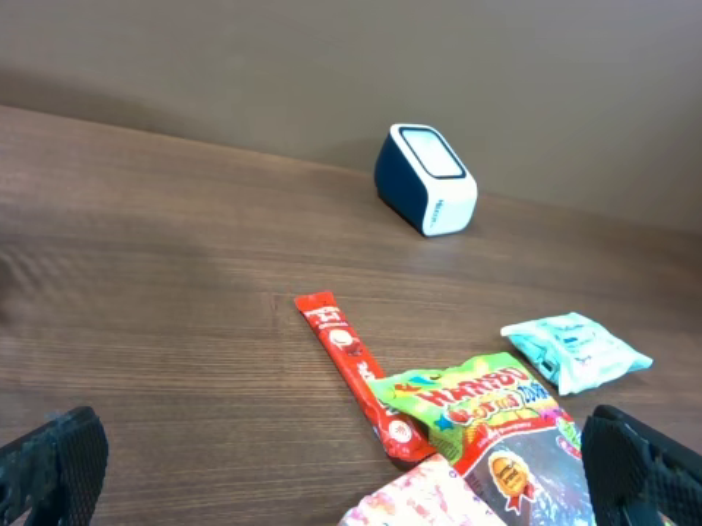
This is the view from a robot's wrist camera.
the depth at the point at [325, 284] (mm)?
418
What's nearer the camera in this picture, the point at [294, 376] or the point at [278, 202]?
point at [294, 376]
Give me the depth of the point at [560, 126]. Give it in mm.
681
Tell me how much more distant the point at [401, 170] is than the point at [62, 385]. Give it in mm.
281
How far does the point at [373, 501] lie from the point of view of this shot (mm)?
236
